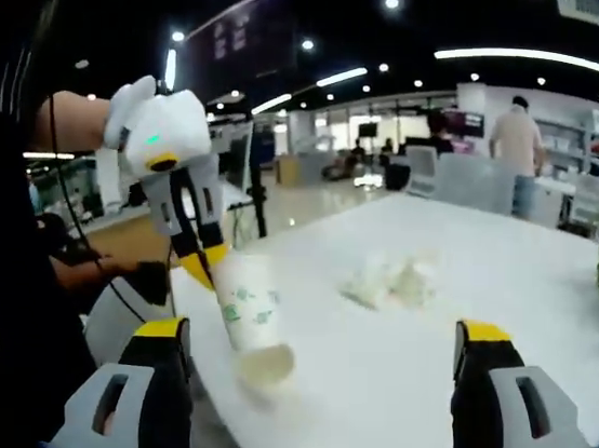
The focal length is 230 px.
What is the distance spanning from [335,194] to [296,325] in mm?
4203

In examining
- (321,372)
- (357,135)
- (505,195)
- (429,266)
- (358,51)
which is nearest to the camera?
(321,372)

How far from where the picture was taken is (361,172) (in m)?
5.079

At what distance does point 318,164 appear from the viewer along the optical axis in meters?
5.163

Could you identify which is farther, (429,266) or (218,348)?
(429,266)

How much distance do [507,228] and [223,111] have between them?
6.274 meters

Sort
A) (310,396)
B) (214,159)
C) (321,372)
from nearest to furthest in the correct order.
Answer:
(214,159), (310,396), (321,372)

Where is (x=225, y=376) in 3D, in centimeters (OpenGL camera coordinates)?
(-12.0, -23.4, -28.5)

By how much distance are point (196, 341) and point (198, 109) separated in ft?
1.260

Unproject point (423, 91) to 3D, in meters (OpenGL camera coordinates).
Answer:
(2.871, 3.192, -4.209)

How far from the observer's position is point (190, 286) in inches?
21.14

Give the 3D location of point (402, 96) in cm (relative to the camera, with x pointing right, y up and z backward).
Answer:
(243.4, 311.2, -453.1)

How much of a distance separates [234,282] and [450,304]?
1.354 ft

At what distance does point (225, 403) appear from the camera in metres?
0.237

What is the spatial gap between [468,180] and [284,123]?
5172mm

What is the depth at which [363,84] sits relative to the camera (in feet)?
15.565

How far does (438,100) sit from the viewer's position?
161.07 inches

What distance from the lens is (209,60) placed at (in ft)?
2.057

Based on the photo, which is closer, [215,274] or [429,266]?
[215,274]

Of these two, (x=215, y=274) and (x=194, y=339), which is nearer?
(x=215, y=274)

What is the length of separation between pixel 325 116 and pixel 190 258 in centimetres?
588.6

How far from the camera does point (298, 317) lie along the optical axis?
411 mm

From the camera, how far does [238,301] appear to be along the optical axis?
0.615 ft
